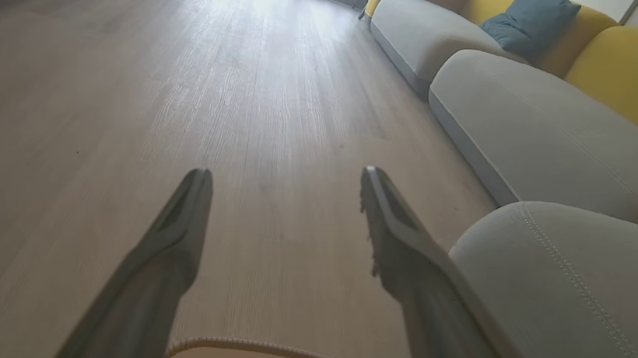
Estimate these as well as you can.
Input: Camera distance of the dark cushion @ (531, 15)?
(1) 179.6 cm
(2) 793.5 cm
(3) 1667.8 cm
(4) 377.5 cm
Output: 1
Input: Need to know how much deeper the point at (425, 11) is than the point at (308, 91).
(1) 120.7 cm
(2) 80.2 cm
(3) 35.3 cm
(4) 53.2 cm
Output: 4
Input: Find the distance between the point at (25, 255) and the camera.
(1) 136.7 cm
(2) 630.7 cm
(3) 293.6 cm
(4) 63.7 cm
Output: 4
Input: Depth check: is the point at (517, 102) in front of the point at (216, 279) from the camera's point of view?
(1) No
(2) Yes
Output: 1
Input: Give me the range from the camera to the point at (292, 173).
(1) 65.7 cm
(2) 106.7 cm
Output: 2
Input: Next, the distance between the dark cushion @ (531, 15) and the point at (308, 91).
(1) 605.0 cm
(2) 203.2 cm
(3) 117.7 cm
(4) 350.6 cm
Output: 3
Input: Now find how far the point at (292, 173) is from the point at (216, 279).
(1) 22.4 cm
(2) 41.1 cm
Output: 2
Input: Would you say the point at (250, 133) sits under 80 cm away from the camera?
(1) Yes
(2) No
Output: 2
